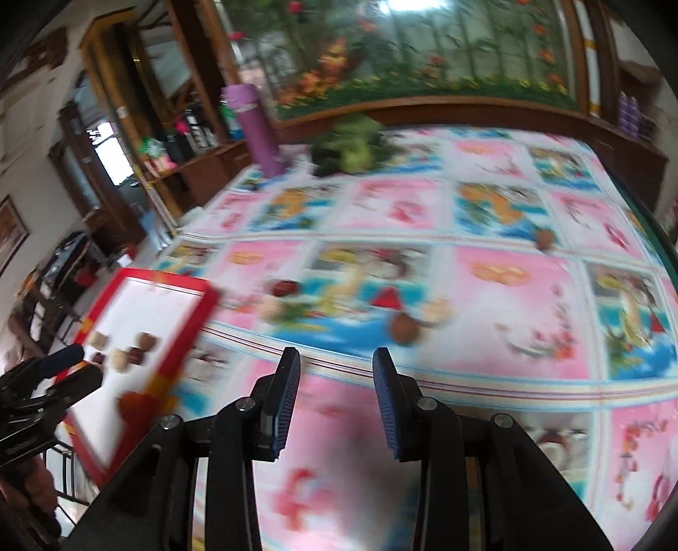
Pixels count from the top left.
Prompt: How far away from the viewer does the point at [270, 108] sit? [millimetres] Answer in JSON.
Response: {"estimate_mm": 1192}

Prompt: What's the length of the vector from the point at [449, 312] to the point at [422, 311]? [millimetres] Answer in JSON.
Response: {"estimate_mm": 22}

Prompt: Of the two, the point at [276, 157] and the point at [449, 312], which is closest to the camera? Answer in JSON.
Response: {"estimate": "point at [449, 312]"}

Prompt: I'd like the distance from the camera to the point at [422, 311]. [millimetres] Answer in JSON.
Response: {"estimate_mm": 196}

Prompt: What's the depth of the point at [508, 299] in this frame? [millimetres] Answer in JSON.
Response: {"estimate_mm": 178}

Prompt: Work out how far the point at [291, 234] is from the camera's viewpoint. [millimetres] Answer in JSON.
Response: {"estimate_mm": 324}

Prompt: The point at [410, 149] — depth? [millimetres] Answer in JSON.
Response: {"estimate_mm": 417}

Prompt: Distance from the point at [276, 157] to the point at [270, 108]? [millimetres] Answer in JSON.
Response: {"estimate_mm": 1052}

